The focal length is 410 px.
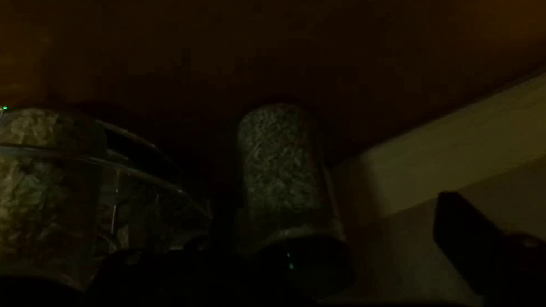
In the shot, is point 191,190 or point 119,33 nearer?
point 119,33

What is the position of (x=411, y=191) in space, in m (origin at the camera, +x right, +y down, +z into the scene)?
(0.074, 0.020, 0.221)

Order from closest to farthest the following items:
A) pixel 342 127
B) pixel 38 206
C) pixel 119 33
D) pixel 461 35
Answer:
1. pixel 38 206
2. pixel 119 33
3. pixel 461 35
4. pixel 342 127

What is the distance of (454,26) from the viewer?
7.29 inches

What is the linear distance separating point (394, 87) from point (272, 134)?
0.227ft

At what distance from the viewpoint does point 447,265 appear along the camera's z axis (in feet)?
0.647

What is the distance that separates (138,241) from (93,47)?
0.093 m

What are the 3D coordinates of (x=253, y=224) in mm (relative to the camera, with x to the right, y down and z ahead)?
(-9, 31, 176)

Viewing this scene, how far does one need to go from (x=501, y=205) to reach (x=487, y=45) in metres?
0.077

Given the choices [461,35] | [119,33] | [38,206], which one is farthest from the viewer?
[461,35]

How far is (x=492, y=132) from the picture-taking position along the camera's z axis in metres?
0.212

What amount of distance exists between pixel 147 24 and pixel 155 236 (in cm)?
9.7

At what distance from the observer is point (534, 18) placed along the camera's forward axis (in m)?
0.187

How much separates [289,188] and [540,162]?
0.397ft

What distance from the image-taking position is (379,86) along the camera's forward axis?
208mm

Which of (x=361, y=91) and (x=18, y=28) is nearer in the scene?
(x=18, y=28)

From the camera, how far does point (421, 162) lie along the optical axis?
0.736 ft

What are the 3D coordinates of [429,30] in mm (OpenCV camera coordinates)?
(70, -55, 185)

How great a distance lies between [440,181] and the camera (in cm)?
21.5

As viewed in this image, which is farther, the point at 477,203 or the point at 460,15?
the point at 477,203

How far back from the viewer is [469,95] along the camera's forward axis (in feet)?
0.731

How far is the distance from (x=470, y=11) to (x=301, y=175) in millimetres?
102

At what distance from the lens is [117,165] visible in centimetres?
15.9
